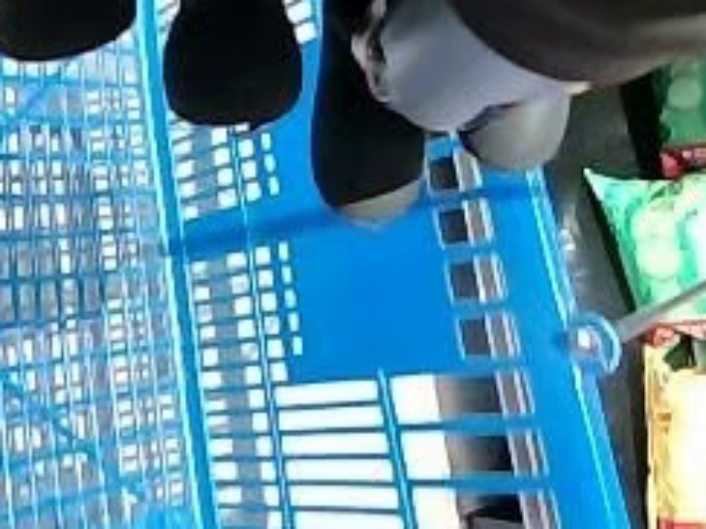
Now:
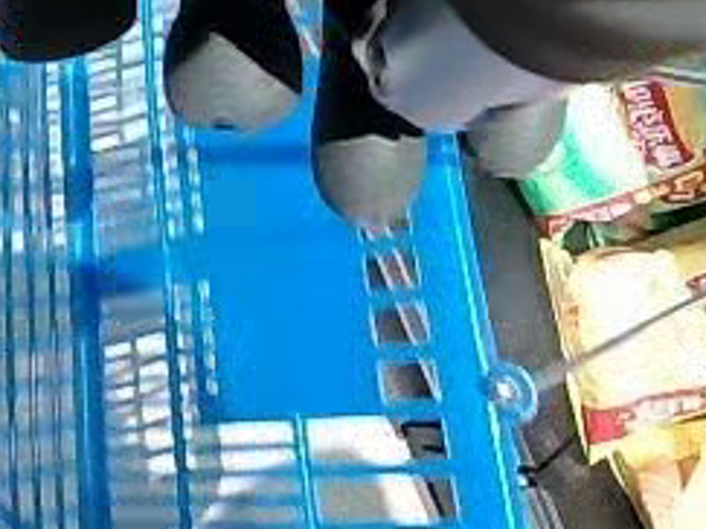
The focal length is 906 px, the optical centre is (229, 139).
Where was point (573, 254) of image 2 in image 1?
[674, 367]
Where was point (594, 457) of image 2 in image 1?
out of view
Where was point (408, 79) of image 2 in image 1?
on the gripper
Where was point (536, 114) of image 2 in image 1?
on the gripper
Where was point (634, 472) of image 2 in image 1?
out of view
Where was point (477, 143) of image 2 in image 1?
on the gripper
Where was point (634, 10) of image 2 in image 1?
on the gripper
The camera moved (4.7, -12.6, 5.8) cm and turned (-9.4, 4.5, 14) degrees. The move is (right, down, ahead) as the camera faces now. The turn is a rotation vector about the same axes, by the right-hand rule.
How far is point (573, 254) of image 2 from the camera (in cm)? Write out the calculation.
In image 1: (674, 367)
Lens distortion: small
With the camera's turn undone = (674, 367) rotated by (9.4, -4.5, -14) degrees = (604, 111)
Disparity in y = 111 - 254 = -143 px
Pixels from centre = 111 - 139 = -28 px
Depth = (focal length * move down - pixels from centre * move ahead) / disparity = (906 * (-12.6) - (-28) * 5.8) / (-143) = (-11415.6 - (-162.4)) / (-143) = -11253.2 / (-143) = 78.7 cm
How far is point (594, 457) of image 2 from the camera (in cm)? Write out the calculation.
In image 1: out of view, so can't triangulate
Depth: about 75.9 cm
